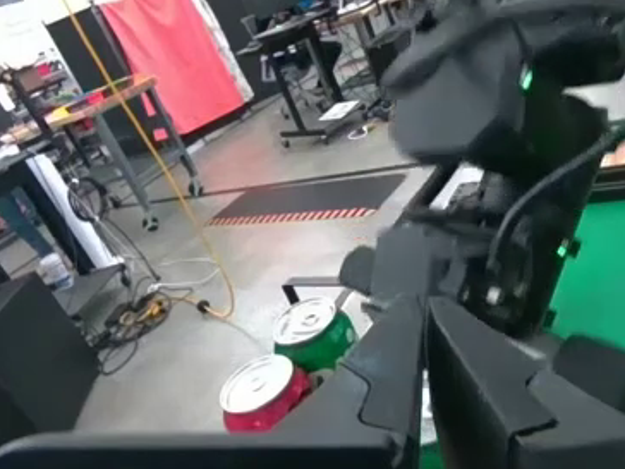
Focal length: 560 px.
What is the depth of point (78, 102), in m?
3.982
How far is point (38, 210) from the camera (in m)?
3.194
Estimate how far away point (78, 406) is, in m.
2.360
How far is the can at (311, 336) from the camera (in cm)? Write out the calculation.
Actual size: about 5.1 cm
Edge pixels: (290, 358), (338, 310)
Size in the image = sqrt((338 - 290)^2 + (358 - 310)^2) = 68 px
Distance = focal length * actual size / size in the image = 560 * 5.1 / 68 = 42.0 cm
